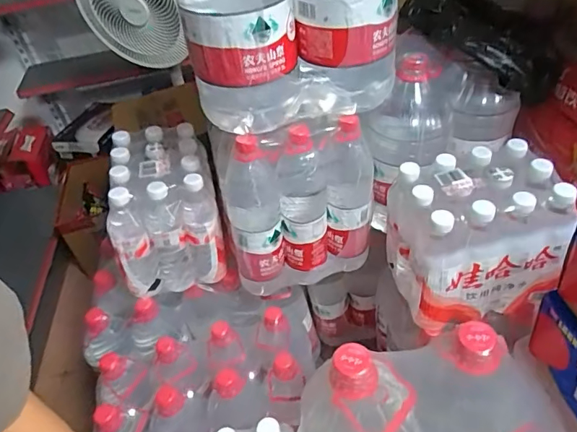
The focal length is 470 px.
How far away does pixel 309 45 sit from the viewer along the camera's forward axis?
0.66 metres

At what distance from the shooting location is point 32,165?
2.10 meters

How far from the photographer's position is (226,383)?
75.4cm

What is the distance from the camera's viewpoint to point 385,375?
0.61 metres

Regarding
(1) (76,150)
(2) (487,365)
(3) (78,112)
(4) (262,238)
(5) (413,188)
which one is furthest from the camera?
(3) (78,112)

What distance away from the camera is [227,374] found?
75.1 centimetres

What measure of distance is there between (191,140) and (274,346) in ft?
1.36

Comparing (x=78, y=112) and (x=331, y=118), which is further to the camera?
(x=78, y=112)

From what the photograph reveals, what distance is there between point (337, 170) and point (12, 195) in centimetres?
190.5

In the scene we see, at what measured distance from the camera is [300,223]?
78.7cm

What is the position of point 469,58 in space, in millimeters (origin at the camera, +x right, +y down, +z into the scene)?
(327, -283, 816)

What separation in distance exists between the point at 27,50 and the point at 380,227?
1.89m

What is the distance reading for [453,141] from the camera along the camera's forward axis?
0.85 metres

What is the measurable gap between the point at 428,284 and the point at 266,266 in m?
0.28

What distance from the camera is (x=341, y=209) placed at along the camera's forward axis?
79.6 cm

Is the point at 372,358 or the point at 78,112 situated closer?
the point at 372,358

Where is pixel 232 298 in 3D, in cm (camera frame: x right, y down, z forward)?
(-10.9, 16.3, 93.5)

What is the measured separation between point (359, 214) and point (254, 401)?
35.6 centimetres

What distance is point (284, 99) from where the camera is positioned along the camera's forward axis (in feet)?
2.25

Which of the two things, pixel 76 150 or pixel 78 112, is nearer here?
pixel 76 150

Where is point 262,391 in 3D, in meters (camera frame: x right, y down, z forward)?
(-0.042, 0.290, 0.784)

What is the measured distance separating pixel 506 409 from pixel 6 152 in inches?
89.98

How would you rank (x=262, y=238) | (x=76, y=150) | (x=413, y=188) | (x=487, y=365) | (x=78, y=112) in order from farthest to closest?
1. (x=78, y=112)
2. (x=76, y=150)
3. (x=262, y=238)
4. (x=413, y=188)
5. (x=487, y=365)
